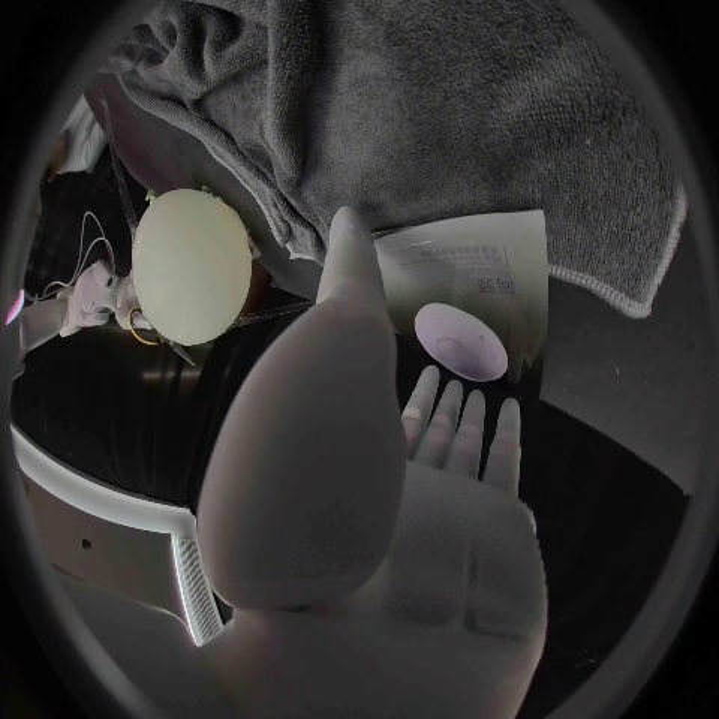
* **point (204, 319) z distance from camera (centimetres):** 21
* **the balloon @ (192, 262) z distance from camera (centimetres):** 18
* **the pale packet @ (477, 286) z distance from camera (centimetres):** 11
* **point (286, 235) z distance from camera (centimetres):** 19
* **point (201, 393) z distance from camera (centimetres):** 104
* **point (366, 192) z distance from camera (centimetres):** 10
